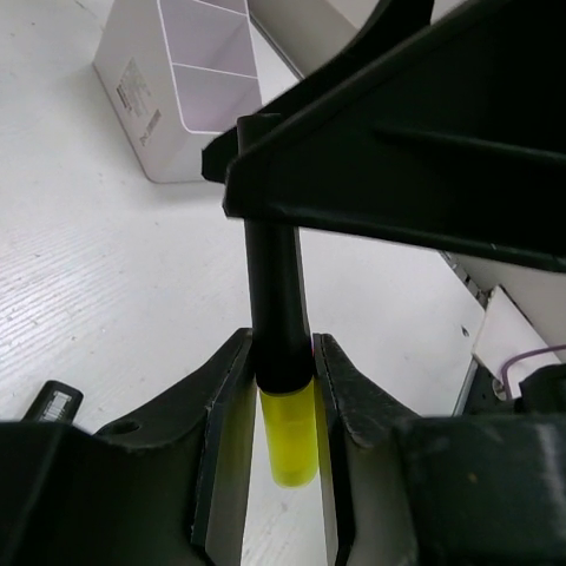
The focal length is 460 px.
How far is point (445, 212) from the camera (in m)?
0.103
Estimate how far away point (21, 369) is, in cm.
27.8
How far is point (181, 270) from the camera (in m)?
0.383
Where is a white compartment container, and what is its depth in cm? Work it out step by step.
Pixel: (198, 41)
Endpoints: (106, 91), (258, 91)
Apparent span = 258 − 106 = 152 px
True span ≈ 13.7 cm
Distance = focal length × true span ÷ apparent span = 460 × 13.7 ÷ 152 = 41.5 cm
